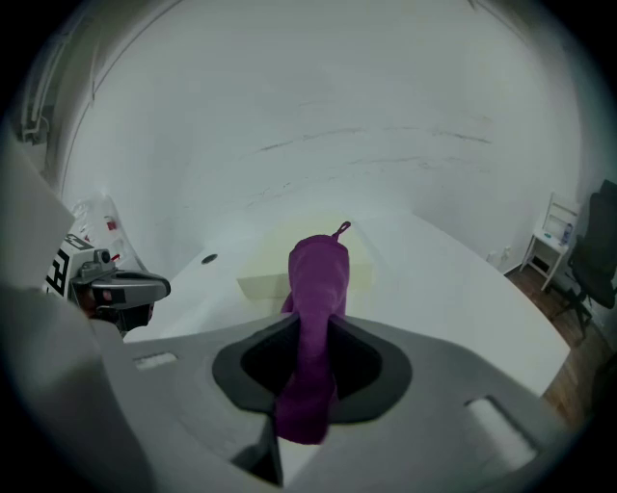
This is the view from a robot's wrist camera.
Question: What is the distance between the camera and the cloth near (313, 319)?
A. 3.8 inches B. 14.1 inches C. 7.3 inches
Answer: A

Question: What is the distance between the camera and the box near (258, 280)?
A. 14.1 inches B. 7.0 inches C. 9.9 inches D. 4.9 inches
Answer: C

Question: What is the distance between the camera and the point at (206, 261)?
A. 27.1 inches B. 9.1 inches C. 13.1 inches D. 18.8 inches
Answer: D

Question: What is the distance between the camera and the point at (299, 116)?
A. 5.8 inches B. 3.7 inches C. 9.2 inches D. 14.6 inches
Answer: D

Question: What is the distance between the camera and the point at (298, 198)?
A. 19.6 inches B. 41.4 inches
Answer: A

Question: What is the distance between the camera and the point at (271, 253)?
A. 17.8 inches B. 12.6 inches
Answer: B

